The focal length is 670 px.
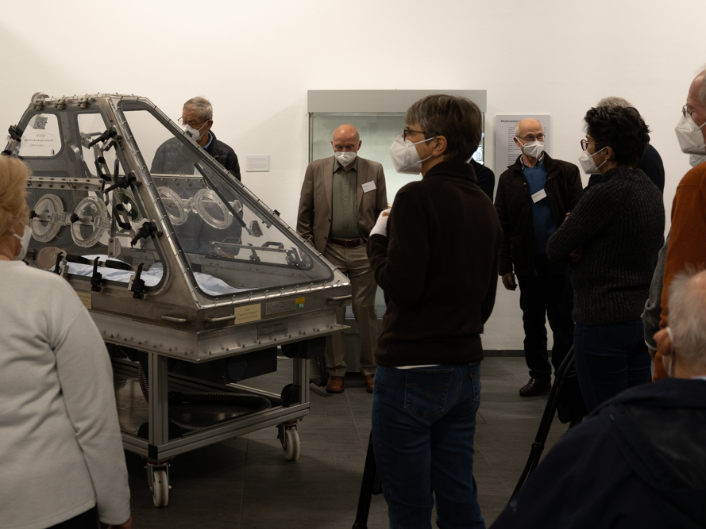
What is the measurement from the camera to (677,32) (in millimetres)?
5949

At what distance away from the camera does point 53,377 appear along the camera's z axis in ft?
4.72

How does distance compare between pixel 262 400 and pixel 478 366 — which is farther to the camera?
pixel 262 400

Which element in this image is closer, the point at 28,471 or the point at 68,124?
the point at 28,471

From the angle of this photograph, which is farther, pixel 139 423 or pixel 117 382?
pixel 117 382

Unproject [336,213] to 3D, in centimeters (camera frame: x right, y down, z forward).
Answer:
(-12, -38, 501)

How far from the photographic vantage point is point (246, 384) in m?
4.99

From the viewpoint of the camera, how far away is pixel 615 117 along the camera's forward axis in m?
2.49

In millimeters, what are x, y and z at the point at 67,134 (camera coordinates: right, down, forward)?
(-1413, -645, 3325)

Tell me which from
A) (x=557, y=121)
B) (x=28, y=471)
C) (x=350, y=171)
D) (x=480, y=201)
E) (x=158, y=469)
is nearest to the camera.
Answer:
(x=28, y=471)

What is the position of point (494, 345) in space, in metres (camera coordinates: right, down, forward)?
(1.28, 0.73, 6.11)

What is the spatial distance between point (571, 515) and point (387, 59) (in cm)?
534

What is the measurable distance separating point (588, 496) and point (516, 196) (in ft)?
12.8

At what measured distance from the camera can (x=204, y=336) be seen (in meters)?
2.66

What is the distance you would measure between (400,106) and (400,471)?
13.4 ft

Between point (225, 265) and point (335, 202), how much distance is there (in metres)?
1.88

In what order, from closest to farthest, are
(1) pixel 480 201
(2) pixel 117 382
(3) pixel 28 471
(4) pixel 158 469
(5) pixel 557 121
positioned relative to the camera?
1. (3) pixel 28 471
2. (1) pixel 480 201
3. (4) pixel 158 469
4. (2) pixel 117 382
5. (5) pixel 557 121

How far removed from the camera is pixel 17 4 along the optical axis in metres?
5.68

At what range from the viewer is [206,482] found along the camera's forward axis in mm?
3259

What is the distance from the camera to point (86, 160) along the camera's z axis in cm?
322

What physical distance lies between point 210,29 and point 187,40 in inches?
8.6

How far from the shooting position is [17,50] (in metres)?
5.71

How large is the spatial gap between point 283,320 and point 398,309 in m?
1.18
